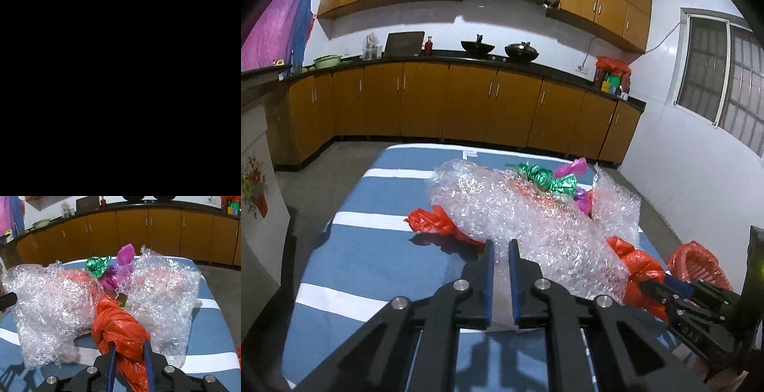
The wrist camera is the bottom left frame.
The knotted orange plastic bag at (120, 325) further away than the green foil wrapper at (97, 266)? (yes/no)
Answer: no
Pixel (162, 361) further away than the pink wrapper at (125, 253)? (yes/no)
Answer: no
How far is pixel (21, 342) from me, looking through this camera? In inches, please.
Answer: 5.4
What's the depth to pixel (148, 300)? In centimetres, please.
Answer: 18.6
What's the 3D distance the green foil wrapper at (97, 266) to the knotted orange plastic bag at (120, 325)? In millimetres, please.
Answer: 167
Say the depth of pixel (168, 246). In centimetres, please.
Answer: 150.5
